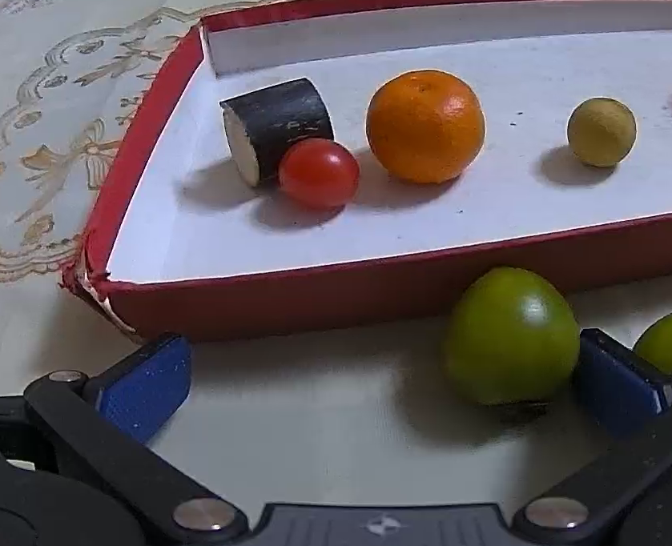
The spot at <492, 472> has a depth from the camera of 5.4 in.
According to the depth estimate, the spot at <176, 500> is 2.7 in from the camera.
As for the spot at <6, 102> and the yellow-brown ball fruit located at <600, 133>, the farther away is the spot at <6, 102>.
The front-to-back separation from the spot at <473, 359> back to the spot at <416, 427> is 0.9 in.
